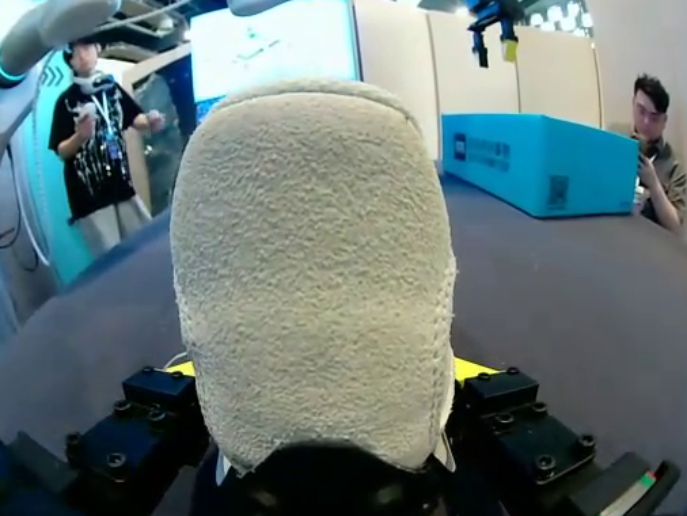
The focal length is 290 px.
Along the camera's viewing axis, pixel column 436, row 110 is 189 centimetres out.
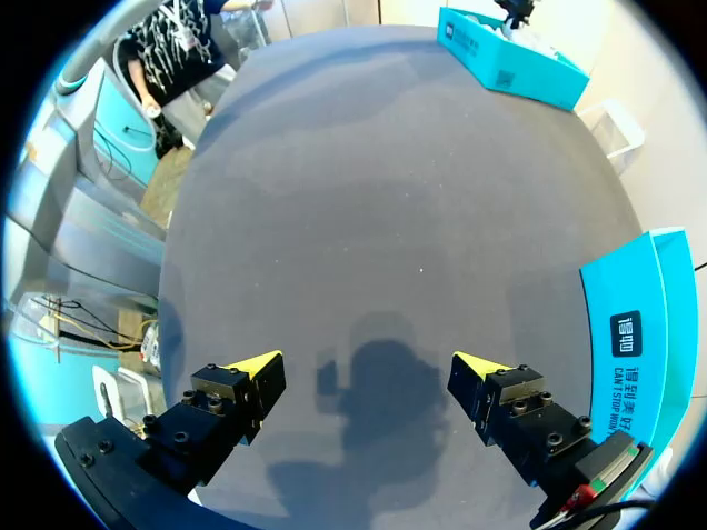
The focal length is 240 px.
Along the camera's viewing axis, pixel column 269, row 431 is 21 centimetres out.
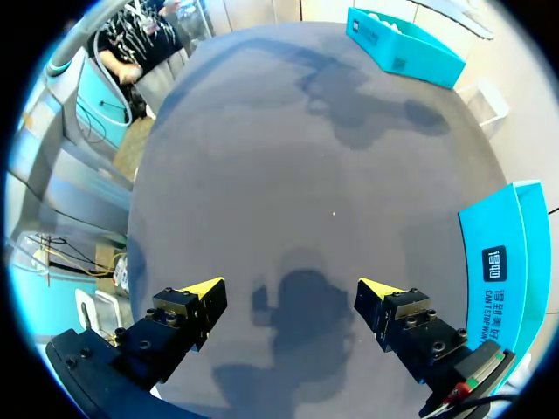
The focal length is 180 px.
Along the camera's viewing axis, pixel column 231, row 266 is 24 centimetres out.
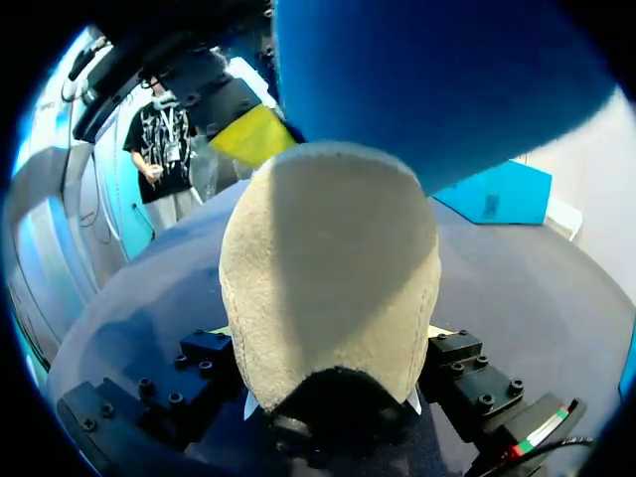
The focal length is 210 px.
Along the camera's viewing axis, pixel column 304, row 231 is 5 centimetres out.
